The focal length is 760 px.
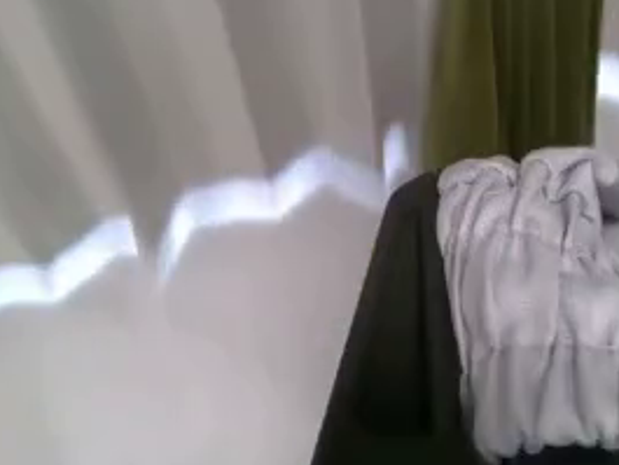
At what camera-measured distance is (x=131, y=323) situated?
1.26 m

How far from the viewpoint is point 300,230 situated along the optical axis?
4.423 ft

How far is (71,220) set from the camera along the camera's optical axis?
4.124ft

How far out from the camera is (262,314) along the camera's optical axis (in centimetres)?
124.3

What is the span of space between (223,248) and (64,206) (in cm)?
26.8

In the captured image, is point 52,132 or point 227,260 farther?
point 227,260

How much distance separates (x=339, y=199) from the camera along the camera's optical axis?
138.2 centimetres

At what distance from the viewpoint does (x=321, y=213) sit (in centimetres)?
136.7

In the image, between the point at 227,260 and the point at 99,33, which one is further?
the point at 227,260

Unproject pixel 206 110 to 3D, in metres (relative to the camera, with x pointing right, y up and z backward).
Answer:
(-0.155, 0.188, -1.194)

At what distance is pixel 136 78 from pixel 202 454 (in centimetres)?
54.4

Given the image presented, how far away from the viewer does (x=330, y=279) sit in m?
1.27

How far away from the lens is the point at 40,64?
3.447ft

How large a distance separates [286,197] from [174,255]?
0.22 metres

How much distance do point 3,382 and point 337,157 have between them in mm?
648

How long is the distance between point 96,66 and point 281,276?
44.4 centimetres

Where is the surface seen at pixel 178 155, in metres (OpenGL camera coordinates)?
(-0.205, 0.123, -1.240)

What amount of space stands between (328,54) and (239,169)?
25.1 cm

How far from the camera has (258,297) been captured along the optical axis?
1265mm

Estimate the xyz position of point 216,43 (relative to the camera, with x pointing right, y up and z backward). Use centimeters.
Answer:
(-13.2, 27.4, -111.2)
